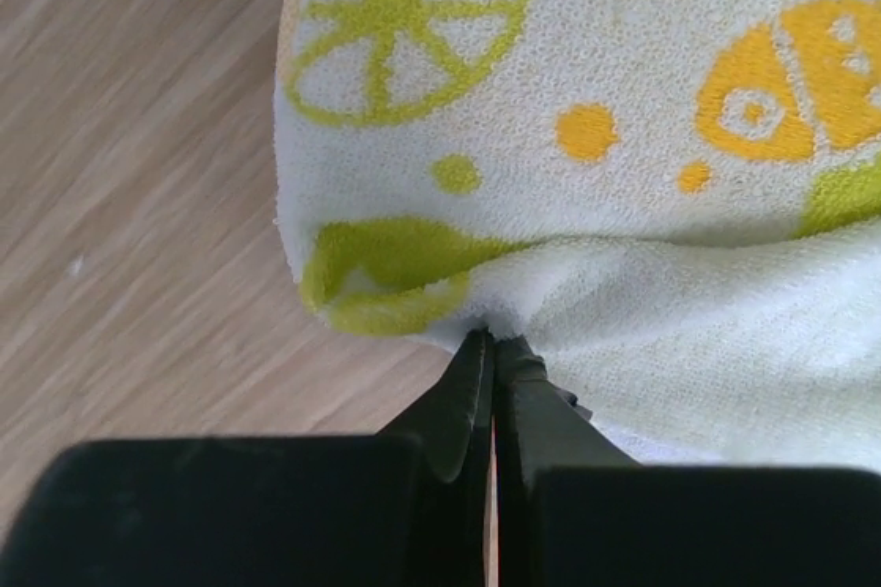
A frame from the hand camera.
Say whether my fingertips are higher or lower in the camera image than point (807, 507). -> higher
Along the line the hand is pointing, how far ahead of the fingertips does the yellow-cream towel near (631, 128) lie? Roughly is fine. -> 2 cm
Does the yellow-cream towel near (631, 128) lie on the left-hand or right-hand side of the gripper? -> right
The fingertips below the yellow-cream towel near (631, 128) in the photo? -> yes
